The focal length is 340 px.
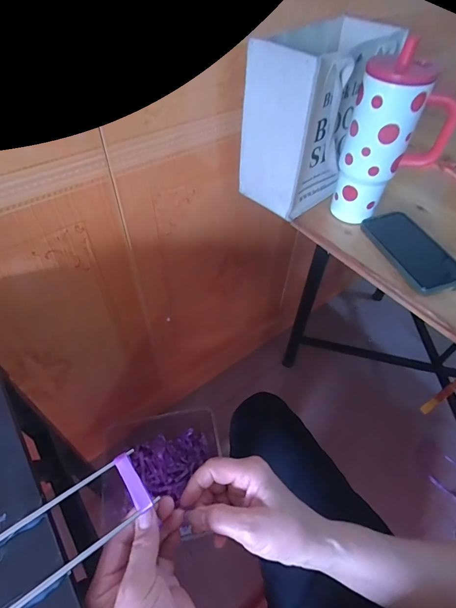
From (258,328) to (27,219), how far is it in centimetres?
88.8

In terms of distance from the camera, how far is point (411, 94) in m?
0.412

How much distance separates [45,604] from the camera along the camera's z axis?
0.790 ft

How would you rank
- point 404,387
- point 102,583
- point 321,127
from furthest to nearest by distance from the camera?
point 404,387, point 321,127, point 102,583

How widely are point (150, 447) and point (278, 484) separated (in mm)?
785

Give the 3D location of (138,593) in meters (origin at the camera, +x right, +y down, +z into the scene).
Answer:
(-0.064, 0.206, 0.243)

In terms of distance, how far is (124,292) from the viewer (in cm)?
64.5

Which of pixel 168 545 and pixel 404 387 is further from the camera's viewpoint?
pixel 404 387

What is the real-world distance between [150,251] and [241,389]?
33.72 inches

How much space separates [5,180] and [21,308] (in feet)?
0.650

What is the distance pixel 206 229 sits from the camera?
2.192 ft

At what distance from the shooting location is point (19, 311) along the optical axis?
0.523 m

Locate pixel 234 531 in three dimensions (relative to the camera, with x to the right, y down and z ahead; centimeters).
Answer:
(0.5, 18.9, 28.3)

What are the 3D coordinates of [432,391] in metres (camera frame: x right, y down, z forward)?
(0.705, 0.300, 1.174)

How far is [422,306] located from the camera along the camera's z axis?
1.483 feet

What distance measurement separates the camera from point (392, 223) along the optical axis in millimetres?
539

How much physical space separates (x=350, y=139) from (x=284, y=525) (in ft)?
1.568

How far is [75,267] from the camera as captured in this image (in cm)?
53.7

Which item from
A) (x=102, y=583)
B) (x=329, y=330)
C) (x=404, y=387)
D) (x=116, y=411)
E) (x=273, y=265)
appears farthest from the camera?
(x=329, y=330)

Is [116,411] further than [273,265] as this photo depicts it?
No

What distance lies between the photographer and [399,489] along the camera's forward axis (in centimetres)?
105.4

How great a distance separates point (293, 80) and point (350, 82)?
12.5 cm

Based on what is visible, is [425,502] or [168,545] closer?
[168,545]
